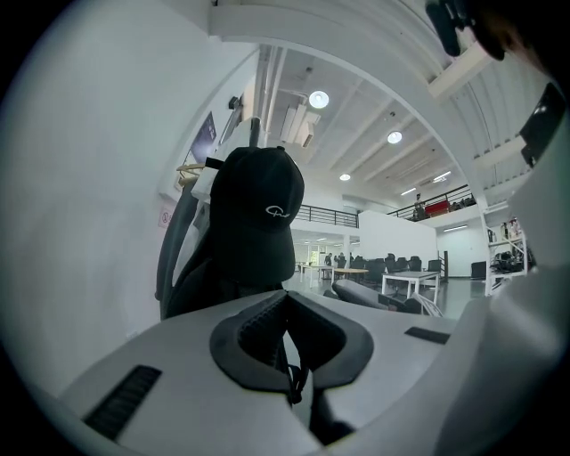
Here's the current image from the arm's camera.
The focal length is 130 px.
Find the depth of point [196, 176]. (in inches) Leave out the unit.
20.9

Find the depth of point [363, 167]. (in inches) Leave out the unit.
245.5

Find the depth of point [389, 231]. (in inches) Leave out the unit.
195.0

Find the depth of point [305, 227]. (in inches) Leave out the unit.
239.2

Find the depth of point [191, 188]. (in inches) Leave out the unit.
19.6

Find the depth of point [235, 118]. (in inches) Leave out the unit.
98.0

